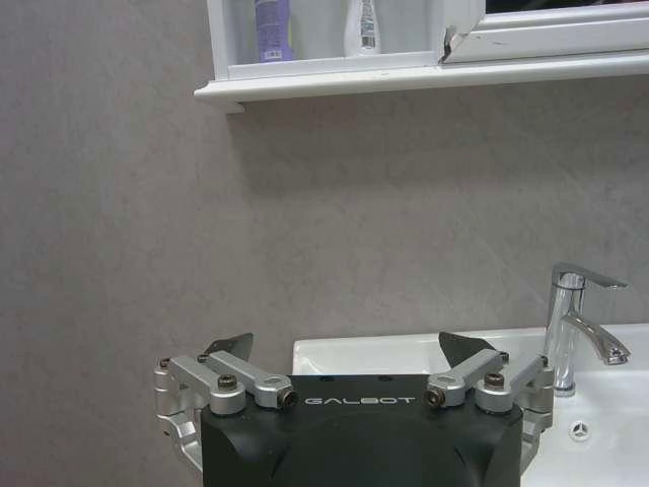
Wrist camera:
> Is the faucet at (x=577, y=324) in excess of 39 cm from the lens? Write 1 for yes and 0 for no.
1
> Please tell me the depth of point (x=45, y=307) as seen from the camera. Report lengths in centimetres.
67.2
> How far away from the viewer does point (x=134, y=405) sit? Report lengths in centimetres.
70.5
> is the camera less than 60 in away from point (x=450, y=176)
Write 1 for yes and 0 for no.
1
